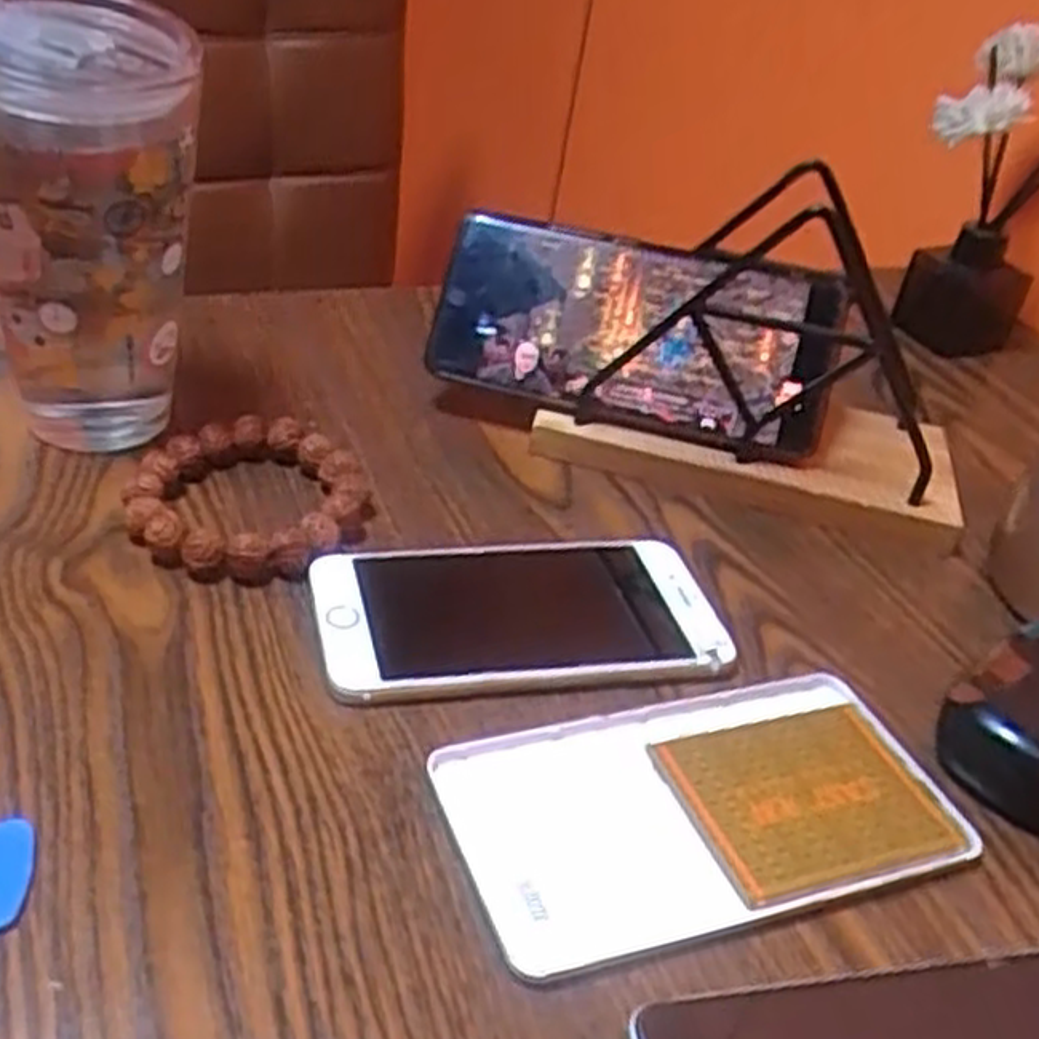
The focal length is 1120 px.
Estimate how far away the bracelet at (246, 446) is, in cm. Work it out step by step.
Edges: (121, 499), (372, 499)
Actual size across the view: about 9.2 cm
Size in the image = 372 - 121 = 251 px
Distance = focal length * actual size / size in the image = 1120 * 9.2 / 251 = 41.1 cm
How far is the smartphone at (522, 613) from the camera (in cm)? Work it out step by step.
Edges: (315, 634), (712, 605)
Actual size across the view: about 13.4 cm
Size in the image = sqrt((712 - 315)^2 + (634 - 605)^2) = 398 px
Distance = focal length * actual size / size in the image = 1120 * 13.4 / 398 = 37.7 cm
